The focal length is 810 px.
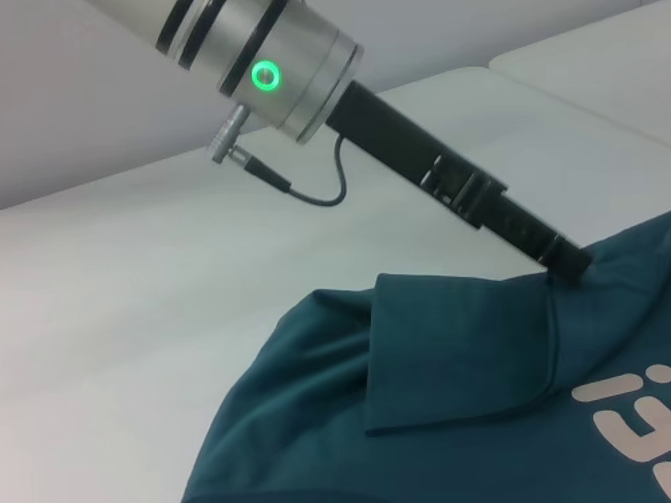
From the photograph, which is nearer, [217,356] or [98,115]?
[217,356]

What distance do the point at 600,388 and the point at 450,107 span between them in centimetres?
44.2

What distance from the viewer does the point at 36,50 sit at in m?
0.759

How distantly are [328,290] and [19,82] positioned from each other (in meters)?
0.432

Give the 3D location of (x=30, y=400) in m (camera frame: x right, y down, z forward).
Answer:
(-0.189, 0.093, 0.510)

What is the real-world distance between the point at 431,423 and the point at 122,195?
0.457m

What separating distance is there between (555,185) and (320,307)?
22.6 cm

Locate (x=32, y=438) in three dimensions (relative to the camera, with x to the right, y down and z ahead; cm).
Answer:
(-17.5, 10.9, 47.7)

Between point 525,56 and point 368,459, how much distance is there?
0.600 meters

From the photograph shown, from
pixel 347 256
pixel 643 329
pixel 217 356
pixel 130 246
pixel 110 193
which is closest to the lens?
pixel 643 329

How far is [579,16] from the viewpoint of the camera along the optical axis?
0.933 metres

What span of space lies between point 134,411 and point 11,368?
119mm

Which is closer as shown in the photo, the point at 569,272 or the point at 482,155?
the point at 569,272

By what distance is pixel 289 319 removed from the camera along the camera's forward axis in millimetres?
500

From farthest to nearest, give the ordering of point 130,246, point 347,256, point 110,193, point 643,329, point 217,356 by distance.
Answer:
point 110,193 > point 130,246 > point 347,256 > point 217,356 > point 643,329

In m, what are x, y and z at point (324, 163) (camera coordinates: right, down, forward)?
(-0.010, -0.080, 0.742)

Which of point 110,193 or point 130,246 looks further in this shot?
point 110,193

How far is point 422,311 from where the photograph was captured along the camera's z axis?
1.568 ft

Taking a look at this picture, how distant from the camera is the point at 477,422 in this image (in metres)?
0.403

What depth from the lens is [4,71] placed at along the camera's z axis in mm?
759

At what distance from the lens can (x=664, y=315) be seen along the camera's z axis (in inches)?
17.55

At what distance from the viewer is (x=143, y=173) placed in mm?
808

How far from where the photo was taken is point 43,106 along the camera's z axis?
784 millimetres
